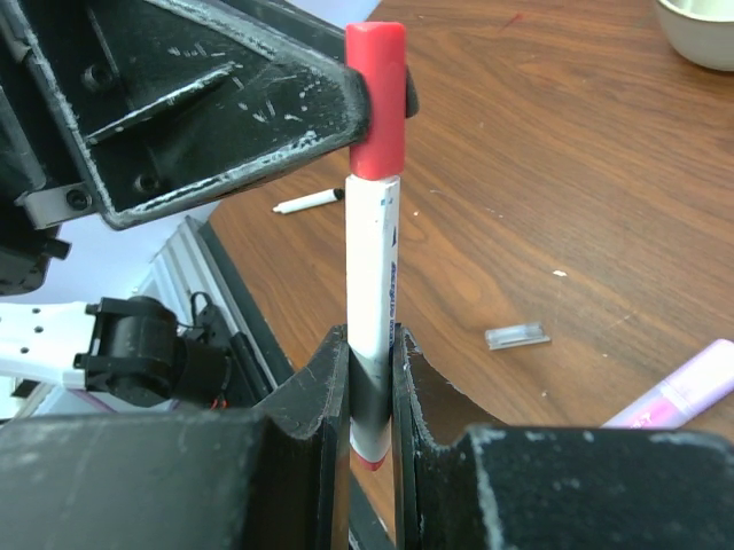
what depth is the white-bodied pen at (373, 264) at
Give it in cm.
10.6 centimeters
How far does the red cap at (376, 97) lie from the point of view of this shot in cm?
8.9 centimeters
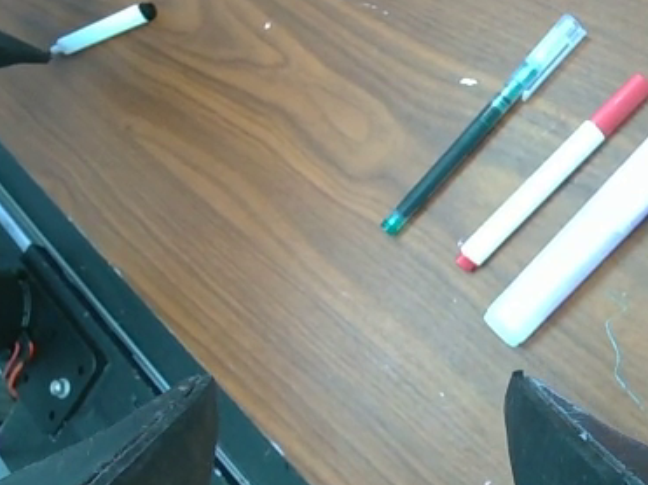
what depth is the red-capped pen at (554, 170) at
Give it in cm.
32.9 centimeters
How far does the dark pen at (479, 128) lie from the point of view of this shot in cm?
35.8 centimeters
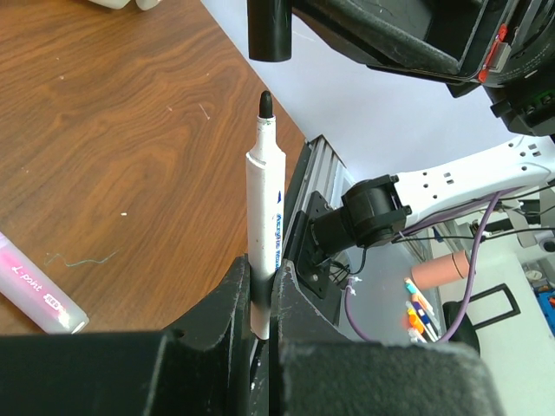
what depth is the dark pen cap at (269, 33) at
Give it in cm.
9.2 centimeters
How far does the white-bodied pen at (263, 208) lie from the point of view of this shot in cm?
11.0 centimeters
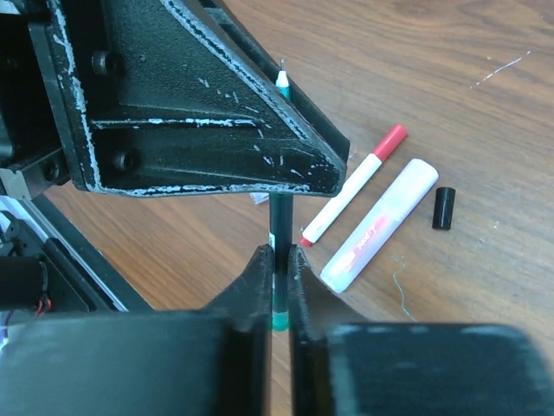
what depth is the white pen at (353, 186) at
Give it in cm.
27.4 centimeters
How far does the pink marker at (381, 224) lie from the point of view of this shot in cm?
25.3 centimeters
